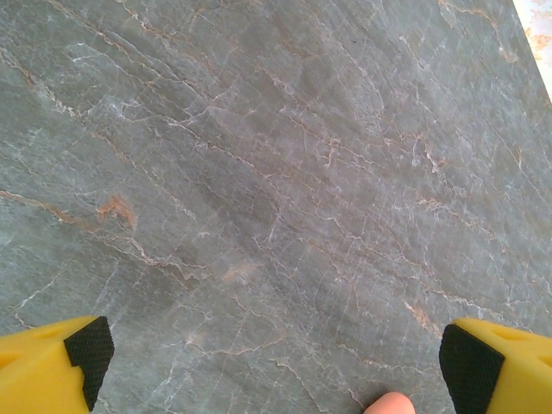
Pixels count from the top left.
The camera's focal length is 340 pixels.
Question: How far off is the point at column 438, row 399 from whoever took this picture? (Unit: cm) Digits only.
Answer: 28.1

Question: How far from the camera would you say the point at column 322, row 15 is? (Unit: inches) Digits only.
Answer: 9.3

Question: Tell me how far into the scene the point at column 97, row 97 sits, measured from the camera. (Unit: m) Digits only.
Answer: 0.168

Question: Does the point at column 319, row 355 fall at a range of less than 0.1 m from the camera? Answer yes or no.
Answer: no

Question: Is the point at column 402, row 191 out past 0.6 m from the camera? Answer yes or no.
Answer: no

